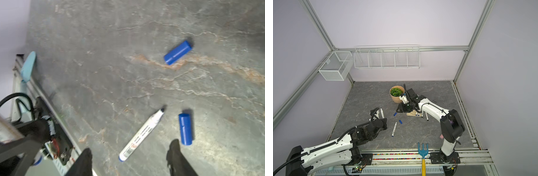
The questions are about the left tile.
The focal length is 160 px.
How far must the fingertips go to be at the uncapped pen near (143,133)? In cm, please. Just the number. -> 14.5
